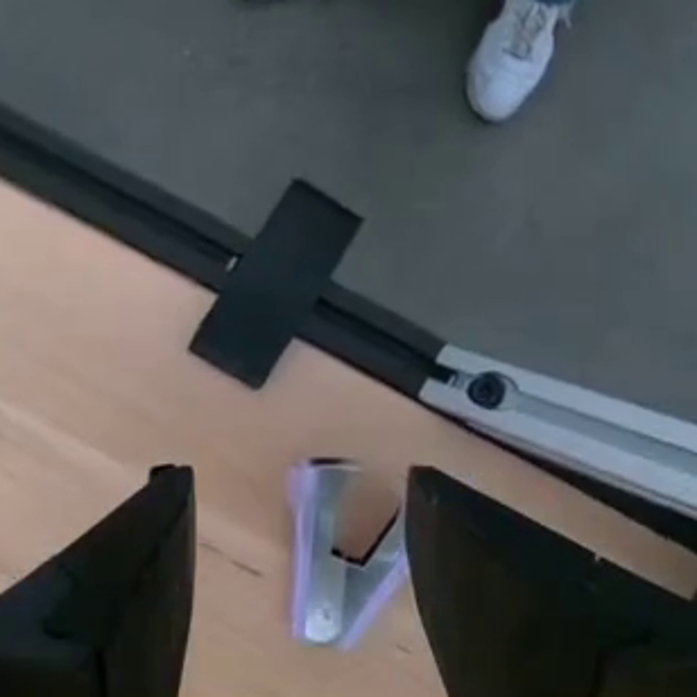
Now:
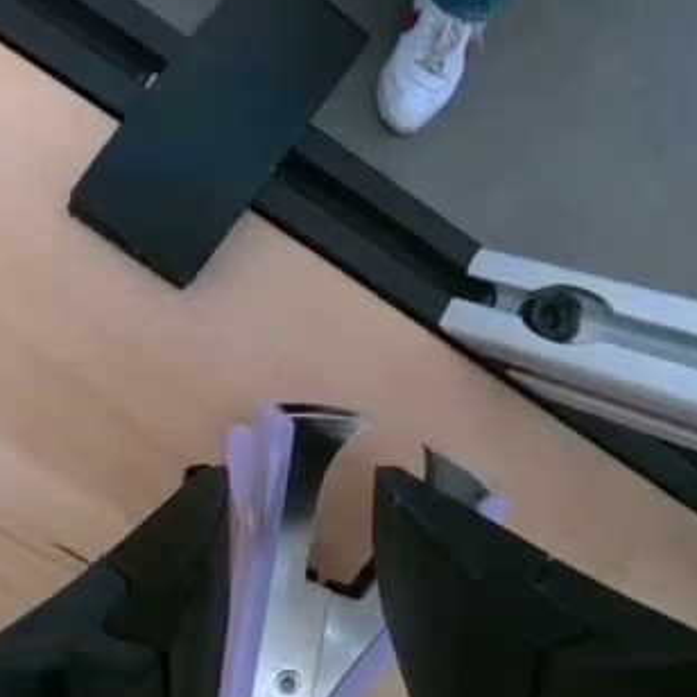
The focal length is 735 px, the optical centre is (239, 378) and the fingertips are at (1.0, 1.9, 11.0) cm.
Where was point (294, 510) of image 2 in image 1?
[322, 517]
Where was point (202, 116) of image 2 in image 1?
[263, 287]
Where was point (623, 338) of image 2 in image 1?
[530, 407]
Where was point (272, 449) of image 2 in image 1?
[309, 486]
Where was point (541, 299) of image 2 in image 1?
[480, 381]
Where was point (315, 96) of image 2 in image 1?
[330, 263]
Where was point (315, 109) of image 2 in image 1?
[331, 271]
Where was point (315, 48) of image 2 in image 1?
[329, 234]
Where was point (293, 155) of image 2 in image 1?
[319, 300]
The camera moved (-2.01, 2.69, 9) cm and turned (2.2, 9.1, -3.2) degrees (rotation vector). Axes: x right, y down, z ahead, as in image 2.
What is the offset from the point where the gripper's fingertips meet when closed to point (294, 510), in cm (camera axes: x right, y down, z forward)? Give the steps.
Match in image 1: (322, 517)
Lens distortion: small
Without the rotation = (322, 517) rotated by (-2.2, -9.1, 3.2) degrees = (196, 547)
Disparity in x = 196 - 294 = -98 px
Pixels from centre = 196 - 239 = -43 px
Depth = (focal length × move right - pixels from centre × move ahead) / disparity = (735 × (-2.01) - (-43) × 9) / (-98) = (-1477.35 - (-387)) / (-98) = -1090.35 / (-98) = 11.1 cm
Right of the camera = (x - centre x) × depth / focal length = (294 - 239) × 11.1 / 735 = 0.8 cm
Down from the camera = (y - centre y) × depth / focal length = (510 - 378) × 11.1 / 735 = 2.0 cm
Offset = (right, down, depth) - fingertips = (0.8, 2.0, 11.1) - (1.0, 1.9, 11.0) = (-0.2, 0.1, 0.1) cm
Between the fingers? yes
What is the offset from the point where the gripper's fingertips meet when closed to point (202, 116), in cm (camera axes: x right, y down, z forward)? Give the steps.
Match in image 1: (263, 287)
Lens distortion: small
Without the rotation = (263, 287) rotated by (-2.2, -9.1, 3.2) degrees = (150, 313)
Disparity in y = 313 - 116 = 197 px
Pixels from centre = 313 - 378 = -65 px
Depth = (focal length × move down - pixels from centre × move ahead) / disparity = (735 × 2.69 - (-65) × 9) / 197 = (1977.15 - (-585)) / 197 = 2562.15 / 197 = 13.0 cm
Right of the camera = (x - centre x) × depth / focal length = (202 - 239) × 13.0 / 735 = -0.7 cm
Down from the camera = (y - centre y) × depth / focal length = (116 - 378) × 13.0 / 735 = -4.6 cm
Offset = (right, down, depth) - fingertips = (-0.7, -4.6, 13.0) - (1.0, 1.9, 11.0) = (-1.7, -6.5, 2.0) cm
Between the fingers? no
